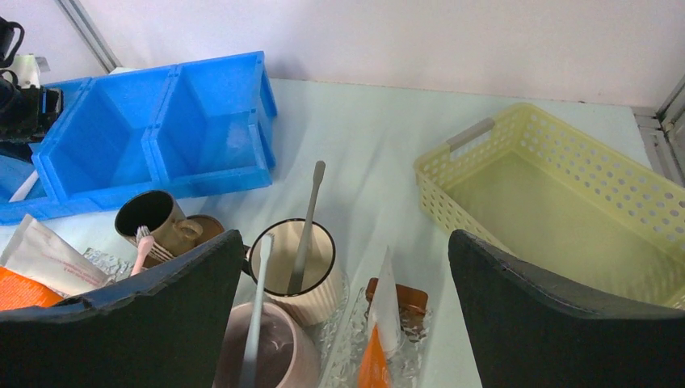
How long would a straight line from point <242, 66> to point <402, 343> be?
(a) 0.12 m (b) 0.06 m (c) 0.51 m (d) 0.25 m
c

From where this photo was taken, how far away is point <275, 267>?
(a) 0.75 m (b) 1.50 m (c) 0.37 m
c

In this picture, how far from the camera is point <164, 97>?
(a) 0.55 m (b) 0.98 m
a

How far back from the lens is point <117, 169>?
(a) 0.60 m (b) 0.31 m (c) 1.17 m (d) 0.16 m
a

Point <117, 169> is how far from point <256, 209>?
(a) 0.29 m (b) 0.08 m (c) 0.16 m
a

Based on this photo, what's the distance between point <164, 97> and point <275, 267>?
(a) 0.10 m (b) 0.36 m (c) 0.19 m
b

How far is point <256, 209> from where the picture was taken?
(a) 0.16 m (b) 0.51 m (c) 0.35 m (d) 0.24 m
b

